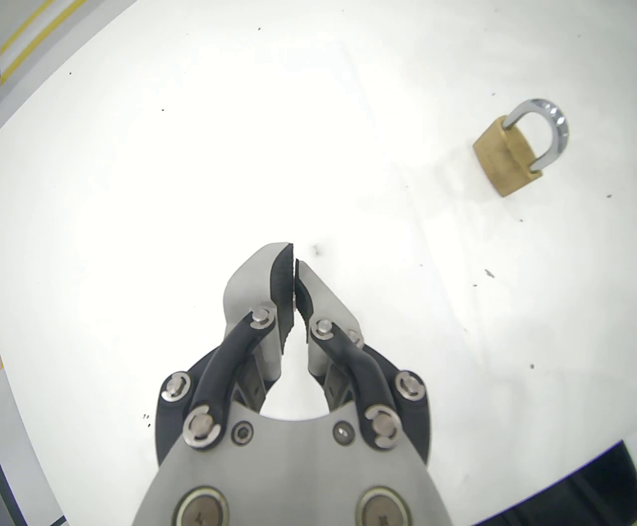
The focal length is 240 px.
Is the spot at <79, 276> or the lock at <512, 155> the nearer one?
The lock at <512, 155>.
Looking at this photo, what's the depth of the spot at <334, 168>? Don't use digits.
Eighteen centimetres.
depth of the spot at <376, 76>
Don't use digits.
Eighteen centimetres.
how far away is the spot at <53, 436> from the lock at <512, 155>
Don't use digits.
Forty-six centimetres.
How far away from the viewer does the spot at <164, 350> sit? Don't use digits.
Twenty centimetres.
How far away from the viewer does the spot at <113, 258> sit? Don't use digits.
Twenty-one centimetres.
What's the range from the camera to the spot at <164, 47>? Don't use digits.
Twenty-two centimetres.
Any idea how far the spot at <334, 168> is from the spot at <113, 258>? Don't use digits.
Twenty-one centimetres.
